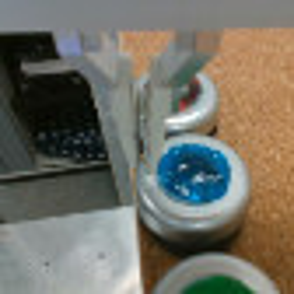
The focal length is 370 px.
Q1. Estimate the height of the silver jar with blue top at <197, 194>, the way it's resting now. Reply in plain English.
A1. The silver jar with blue top at <197, 194> stands 4.4 centimetres high.

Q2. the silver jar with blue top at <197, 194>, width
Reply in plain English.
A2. The estimated width of the silver jar with blue top at <197, 194> is 5.9 centimetres.

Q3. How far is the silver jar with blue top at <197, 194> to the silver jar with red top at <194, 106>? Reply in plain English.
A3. The direct distance between the silver jar with blue top at <197, 194> and the silver jar with red top at <194, 106> works out to 7.4 centimetres.

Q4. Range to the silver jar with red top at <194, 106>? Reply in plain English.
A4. Looking through the camera, the silver jar with red top at <194, 106> is about 25.3 centimetres away.

